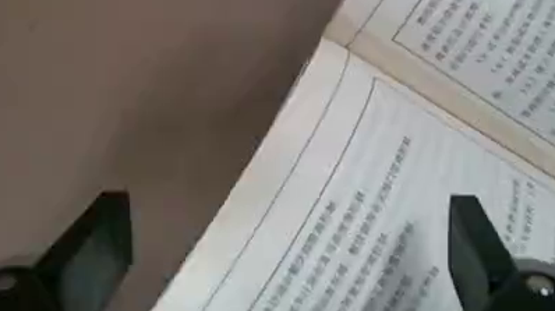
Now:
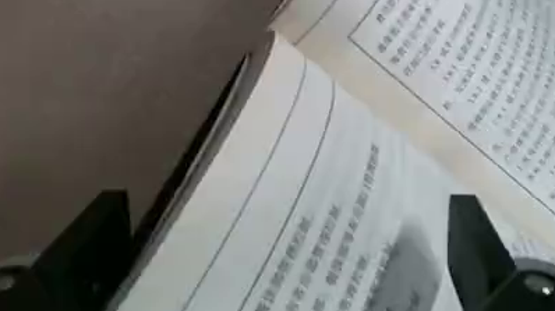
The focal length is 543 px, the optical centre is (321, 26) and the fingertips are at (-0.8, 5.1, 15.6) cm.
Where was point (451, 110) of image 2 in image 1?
[501, 99]
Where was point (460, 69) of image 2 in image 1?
[511, 60]
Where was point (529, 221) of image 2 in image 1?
out of view
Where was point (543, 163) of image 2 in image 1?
out of view
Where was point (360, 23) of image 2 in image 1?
[402, 25]
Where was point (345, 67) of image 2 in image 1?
[390, 66]
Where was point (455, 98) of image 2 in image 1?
[505, 88]
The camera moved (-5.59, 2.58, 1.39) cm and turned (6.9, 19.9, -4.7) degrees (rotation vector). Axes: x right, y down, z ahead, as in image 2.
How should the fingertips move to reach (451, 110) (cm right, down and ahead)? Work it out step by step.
Match in image 1: (501, 99)
Lens distortion: small
Corrected for the turn = (501, 99) rotated by (-6.9, -19.9, 4.7) degrees = (299, 169)
Shift in x = 299 - 451 = -152 px
Pixels from centre = 299 - 321 = -22 px
Depth = (focal length * move right - pixels from centre * move ahead) / shift = (543 * (-5.59) - (-22) * 1.39) / (-152) = (-3035.37 - (-30.58)) / (-152) = -3004.79 / (-152) = 19.8 cm
Right of the camera = (x - centre x) * depth / focal length = (451 - 321) * 19.8 / 543 = 4.7 cm
Down from the camera = (y - centre y) * depth / focal length = (110 - 26) * 19.8 / 543 = 3.1 cm
From the fingertips = (right, down, depth) - fingertips = (4.7, 3.1, 19.8) - (-0.8, 5.1, 15.6) = (5.5, -2.0, 4.2) cm
Between the fingers? no
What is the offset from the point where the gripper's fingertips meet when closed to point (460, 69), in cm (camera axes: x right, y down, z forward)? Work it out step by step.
Match in image 1: (511, 60)
Lens distortion: small
Corrected for the turn = (511, 60) rotated by (-6.9, -19.9, 4.7) degrees = (311, 131)
Shift in x = 311 - 460 = -149 px
Pixels from centre = 311 - 321 = -10 px
Depth = (focal length * move right - pixels from centre * move ahead) / shift = (543 * (-5.59) - (-10) * 1.39) / (-149) = (-3035.37 - (-13.9)) / (-149) = -3021.47 / (-149) = 20.3 cm
Right of the camera = (x - centre x) * depth / focal length = (460 - 321) * 20.3 / 543 = 5.2 cm
Down from the camera = (y - centre y) * depth / focal length = (69 - 26) * 20.3 / 543 = 1.6 cm
From the fingertips = (right, down, depth) - fingertips = (5.2, 1.6, 20.3) - (-0.8, 5.1, 15.6) = (6.0, -3.5, 4.7) cm
Between the fingers? no
